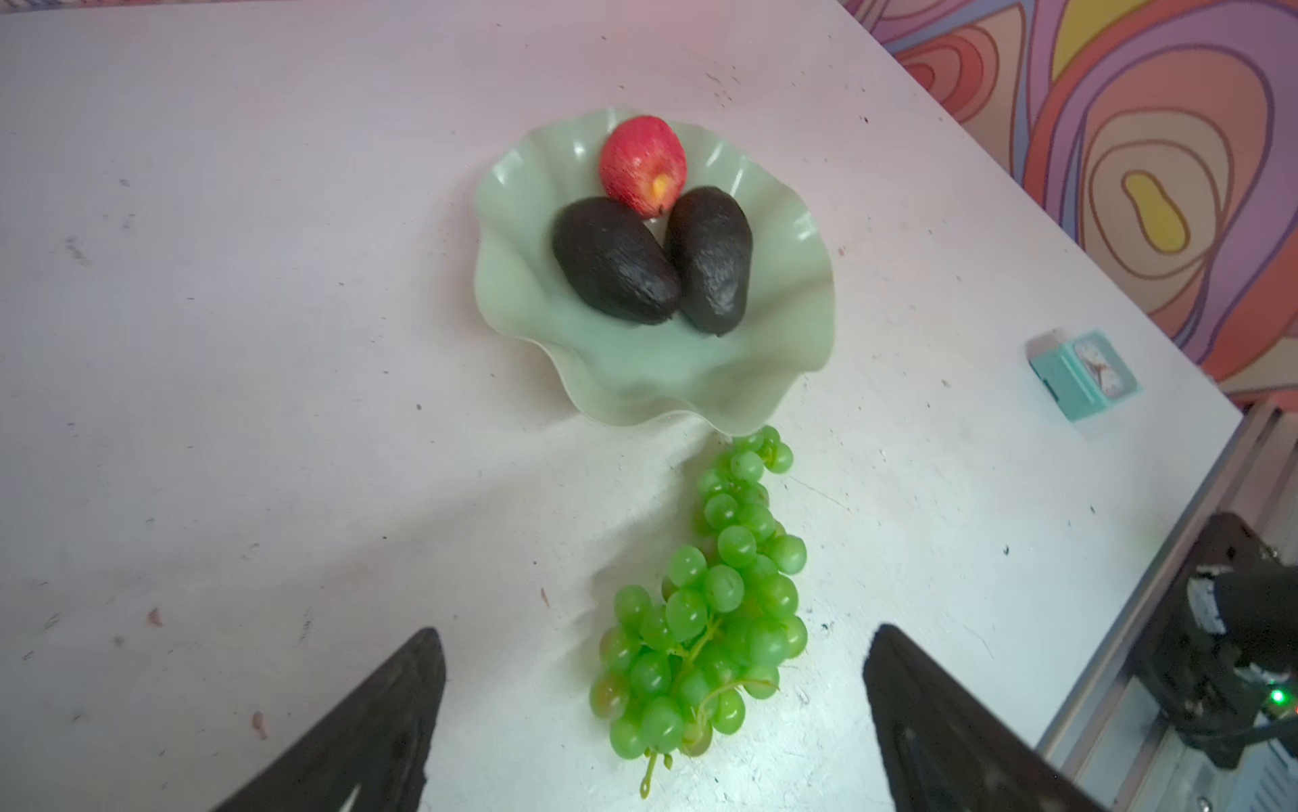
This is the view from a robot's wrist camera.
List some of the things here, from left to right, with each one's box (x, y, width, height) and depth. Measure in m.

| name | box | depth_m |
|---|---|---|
| pale green bowl | [475, 108, 359, 326] | 0.296 |
| dark avocado | [552, 197, 130, 127] | 0.271 |
| green grape bunch | [590, 426, 217, 372] | 0.206 |
| red apple | [599, 116, 89, 103] | 0.279 |
| dark avocado | [666, 187, 86, 149] | 0.290 |
| teal box | [1030, 331, 109, 91] | 0.372 |

